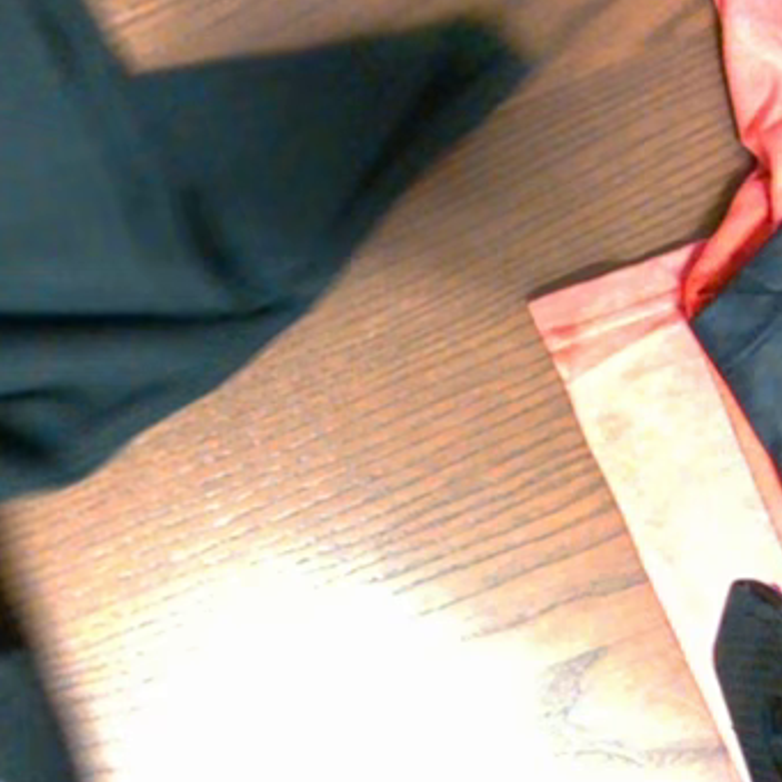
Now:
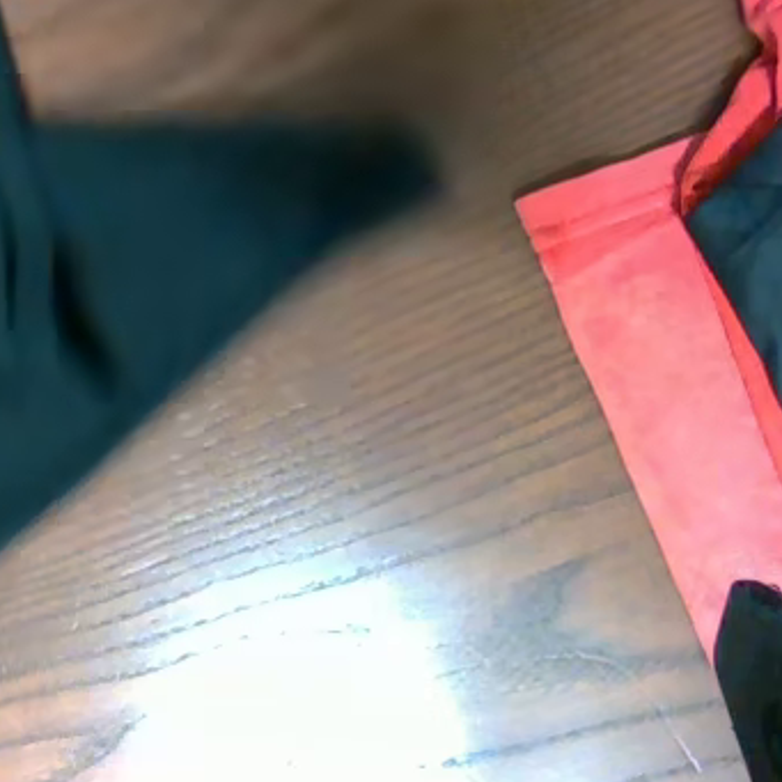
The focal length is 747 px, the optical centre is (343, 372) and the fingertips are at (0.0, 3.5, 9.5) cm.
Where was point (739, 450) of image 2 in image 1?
[751, 543]
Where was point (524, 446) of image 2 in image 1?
[540, 537]
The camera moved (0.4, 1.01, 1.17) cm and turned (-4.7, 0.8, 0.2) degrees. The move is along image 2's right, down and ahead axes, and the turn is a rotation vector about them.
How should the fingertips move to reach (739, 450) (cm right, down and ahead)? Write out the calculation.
In image 1: (751, 543)
Lens distortion: small
Corrected for the turn = (751, 543) rotated by (4.7, -0.8, -0.2) degrees = (732, 477)
Parallax in y = 477 − 450 = 27 px
Pixels from centre = 477 − 372 = 105 px
Depth = (focal length × move down − pixels from centre × move ahead) ÷ parallax = (747 × 1.01 − 105 × 1.17) ÷ 27 = (754.47 − 122.85) ÷ 27 = 631.62 ÷ 27 = 23.4 cm
Right of the camera = (x − centre x) × depth ÷ focal length = (739 − 343) × 23.4 ÷ 747 = 12.4 cm
Down from the camera = (y − centre y) × depth ÷ focal length = (450 − 372) × 23.4 ÷ 747 = 2.4 cm
From the fingertips = (right, down, depth) − fingertips = (12.4, 2.4, 23.4) − (0.0, 3.5, 9.5) = (12.4, -1.1, 13.9) cm
Between the fingers? no
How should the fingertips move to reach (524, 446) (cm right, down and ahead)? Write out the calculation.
In image 1: (540, 537)
Lens distortion: small
Corrected for the turn = (540, 537) rotated by (4.7, -0.8, -0.2) degrees = (527, 473)
Parallax in y = 473 − 446 = 27 px
Pixels from centre = 473 − 372 = 101 px
Depth = (focal length × move down − pixels from centre × move ahead) ÷ parallax = (747 × 1.01 − 101 × 1.17) ÷ 27 = (754.47 − 118.17) ÷ 27 = 636.3 ÷ 27 = 23.6 cm
Right of the camera = (x − centre x) × depth ÷ focal length = (524 − 343) × 23.6 ÷ 747 = 5.7 cm
Down from the camera = (y − centre y) × depth ÷ focal length = (446 − 372) × 23.6 ÷ 747 = 2.3 cm
From the fingertips = (right, down, depth) − fingertips = (5.7, 2.3, 23.6) − (0.0, 3.5, 9.5) = (5.7, -1.2, 14.1) cm
Between the fingers? no
